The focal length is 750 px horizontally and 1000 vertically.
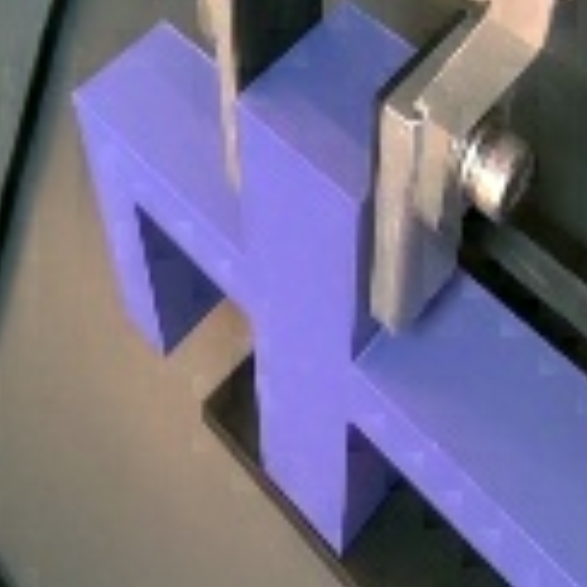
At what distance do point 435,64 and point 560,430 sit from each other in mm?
60

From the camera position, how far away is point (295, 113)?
13.8cm

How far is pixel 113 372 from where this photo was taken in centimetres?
30.3

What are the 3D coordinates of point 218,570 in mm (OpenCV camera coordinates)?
(-27, 77, 272)

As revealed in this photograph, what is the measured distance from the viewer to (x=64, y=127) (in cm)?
31.7

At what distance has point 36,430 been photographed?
33.2cm

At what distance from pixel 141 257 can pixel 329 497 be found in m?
0.071

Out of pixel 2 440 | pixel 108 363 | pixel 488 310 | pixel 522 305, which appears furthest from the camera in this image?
pixel 2 440

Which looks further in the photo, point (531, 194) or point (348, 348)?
point (531, 194)

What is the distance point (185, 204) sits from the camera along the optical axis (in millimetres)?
172

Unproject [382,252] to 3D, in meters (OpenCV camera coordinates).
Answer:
(0.015, -0.005, 0.128)

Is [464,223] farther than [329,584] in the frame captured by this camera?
No

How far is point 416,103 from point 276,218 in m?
0.042

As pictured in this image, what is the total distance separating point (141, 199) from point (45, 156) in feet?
0.510

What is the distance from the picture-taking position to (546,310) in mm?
198

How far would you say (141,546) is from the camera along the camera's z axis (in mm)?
295

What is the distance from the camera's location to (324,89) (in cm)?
14.1

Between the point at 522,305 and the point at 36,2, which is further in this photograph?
the point at 36,2

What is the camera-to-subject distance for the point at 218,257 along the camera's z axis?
17.1cm

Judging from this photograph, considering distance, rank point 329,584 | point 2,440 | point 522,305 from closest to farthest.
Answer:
point 522,305, point 329,584, point 2,440

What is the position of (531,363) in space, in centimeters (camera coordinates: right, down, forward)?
(4.7, 1.1, 14.9)

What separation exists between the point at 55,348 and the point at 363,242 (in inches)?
8.80

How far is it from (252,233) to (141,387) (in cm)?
15.2
